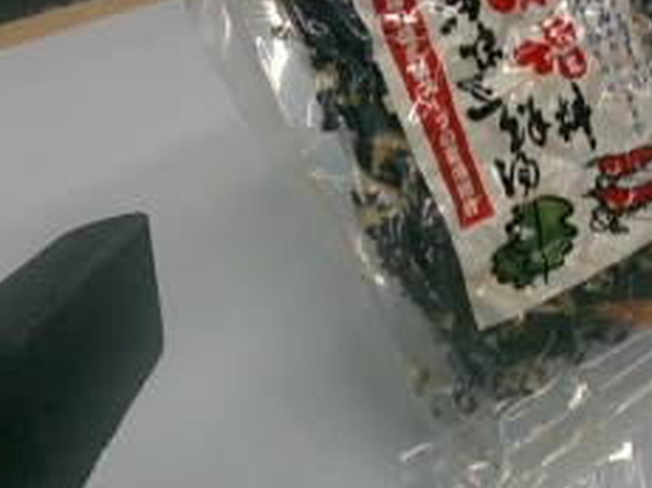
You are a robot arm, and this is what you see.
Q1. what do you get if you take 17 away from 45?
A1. 45 minus 17 is 28.

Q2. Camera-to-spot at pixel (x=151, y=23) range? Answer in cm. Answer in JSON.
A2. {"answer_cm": 45.0}

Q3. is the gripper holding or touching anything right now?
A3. No, the dark finger in view isn't touching anything visible.

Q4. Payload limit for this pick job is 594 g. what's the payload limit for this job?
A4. The payload limit is 594 g.

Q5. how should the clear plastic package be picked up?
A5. gently, so the plastic doesn't tear

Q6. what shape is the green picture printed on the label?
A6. like a leaf

